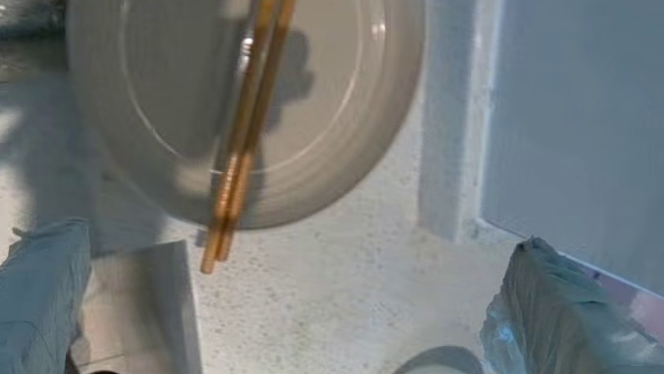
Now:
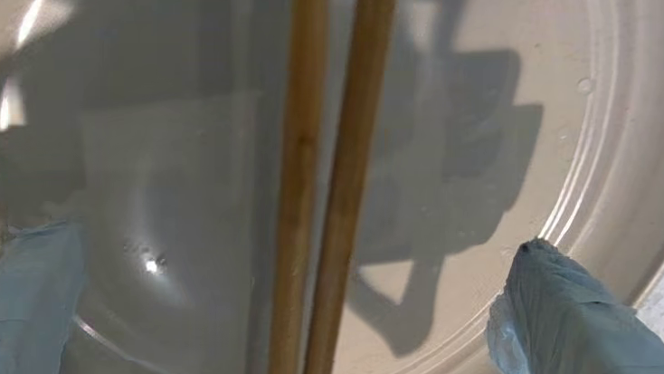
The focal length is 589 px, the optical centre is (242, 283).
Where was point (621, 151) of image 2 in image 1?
[387, 78]
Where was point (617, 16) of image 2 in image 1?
[384, 19]
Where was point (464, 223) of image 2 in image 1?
[322, 102]
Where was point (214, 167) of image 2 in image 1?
[218, 44]
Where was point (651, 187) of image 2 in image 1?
[398, 93]
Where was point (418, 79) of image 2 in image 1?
[307, 27]
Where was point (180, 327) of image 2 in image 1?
[187, 123]
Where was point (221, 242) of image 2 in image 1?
[214, 82]
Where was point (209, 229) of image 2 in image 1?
[210, 74]
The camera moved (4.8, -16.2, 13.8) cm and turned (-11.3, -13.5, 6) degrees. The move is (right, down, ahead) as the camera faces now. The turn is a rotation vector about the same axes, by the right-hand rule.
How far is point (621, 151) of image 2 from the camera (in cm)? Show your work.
In image 1: (387, 78)
Lens distortion: small
Without the rotation = (387, 78) rotated by (11.3, 13.5, -6) degrees = (537, -118)
Disparity in y = -118 - 151 = -269 px
Pixels from centre = -118 - 283 = -401 px
Depth = (focal length · move down - pixels from centre · move ahead) / disparity = (589 · (-16.2) - (-401) · 13.8) / (-269) = (-9541.8 - (-5533.8)) / (-269) = -4008 / (-269) = 14.9 cm
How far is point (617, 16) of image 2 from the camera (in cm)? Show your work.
In image 1: (384, 19)
Lens distortion: small
Without the rotation = (384, 19) rotated by (11.3, 13.5, -6) degrees = (530, -197)
Disparity in y = -197 - 16 = -213 px
Pixels from centre = -197 - 283 = -480 px
Depth = (focal length · move down - pixels from centre · move ahead) / disparity = (589 · (-16.2) - (-480) · 13.8) / (-213) = (-9541.8 - (-6624)) / (-213) = -2917.8 / (-213) = 13.7 cm
